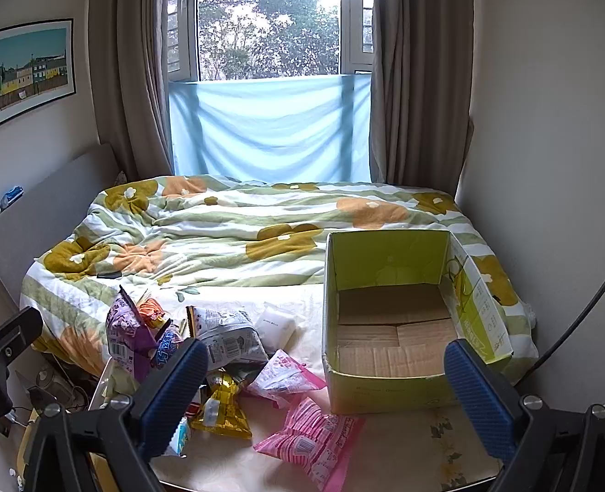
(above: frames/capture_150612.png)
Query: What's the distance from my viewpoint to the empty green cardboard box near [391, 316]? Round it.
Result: 20 inches
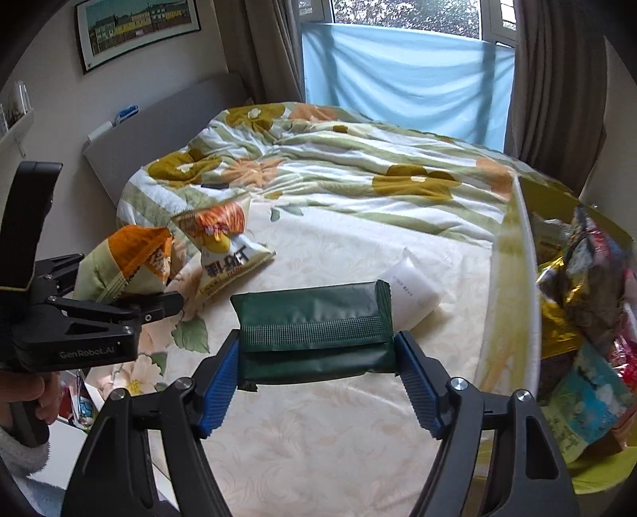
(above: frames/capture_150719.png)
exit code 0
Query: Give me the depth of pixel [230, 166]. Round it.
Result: 35 inches
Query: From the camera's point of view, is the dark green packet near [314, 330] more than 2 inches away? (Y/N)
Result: Y
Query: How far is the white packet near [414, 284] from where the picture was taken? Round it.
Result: 9 inches
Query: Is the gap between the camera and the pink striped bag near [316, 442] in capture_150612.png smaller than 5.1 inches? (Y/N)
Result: N
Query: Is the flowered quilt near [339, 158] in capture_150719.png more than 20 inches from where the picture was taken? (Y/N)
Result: Y
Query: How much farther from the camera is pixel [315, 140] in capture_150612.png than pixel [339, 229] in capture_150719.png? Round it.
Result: 50 inches
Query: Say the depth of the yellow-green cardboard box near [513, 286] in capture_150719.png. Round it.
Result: 6 inches
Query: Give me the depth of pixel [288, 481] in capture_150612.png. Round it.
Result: 11 inches
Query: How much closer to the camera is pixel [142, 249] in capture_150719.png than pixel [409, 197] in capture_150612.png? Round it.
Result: 48 inches
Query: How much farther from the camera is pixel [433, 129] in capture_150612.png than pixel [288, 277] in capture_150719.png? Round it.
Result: 41 inches
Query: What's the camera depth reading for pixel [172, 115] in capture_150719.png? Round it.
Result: 35 inches
